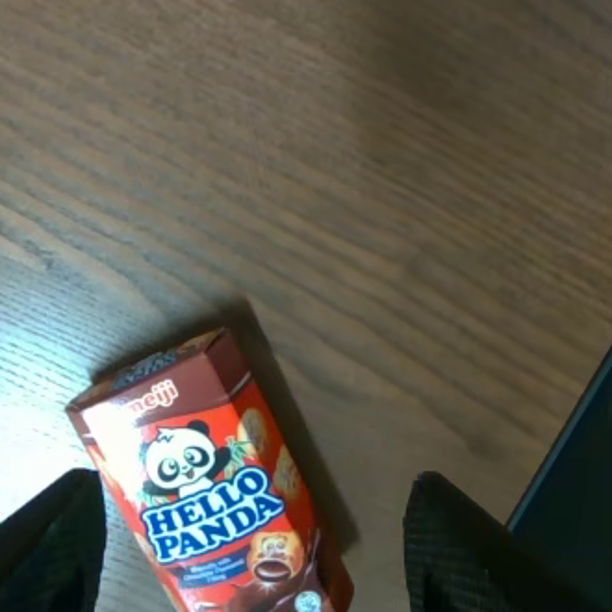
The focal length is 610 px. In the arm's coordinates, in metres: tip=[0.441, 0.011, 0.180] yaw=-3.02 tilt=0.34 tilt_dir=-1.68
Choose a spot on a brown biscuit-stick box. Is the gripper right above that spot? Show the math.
Brown biscuit-stick box: at (175, 423)
Spot straight below the gripper: (215, 310)
Error right in the picture ≈ -0.017 m
Error up in the picture ≈ -0.040 m
Picture right, in the arm's axes = (cos(yaw), sin(yaw)) = (cos(-3.02), sin(-3.02)) = (-0.993, -0.121)
Picture up, in the arm's axes = (-sin(yaw), cos(yaw)) = (0.121, -0.993)
Move = error right × picture right + error up × picture up = -0.017 × (-0.993, -0.121) + (-0.040) × (0.121, -0.993) = (0.012, 0.042) m
New position = tip + move = (0.441, 0.011) + (0.012, 0.042) = (0.453, 0.053) m
Length of the move = √(0.012² + 0.042²) = 0.044 m
Lined up (within 0.02 m)? 0.044 ≥ 0.02, so no
